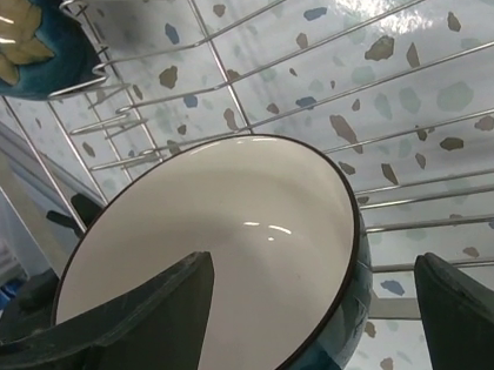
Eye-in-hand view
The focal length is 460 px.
Input: The dish rack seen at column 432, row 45 is on the left or the right of the end effector?
Output: right
Input: Do you know how far the fingertips are from the blue patterned bowl seen at column 0, row 24? [m] Round it. Just the number.
Output: 0.24
Input: How far forward is the dish rack, measured from the fingertips along where the gripper points? [m] Round it. Just the number.
Output: 0.14
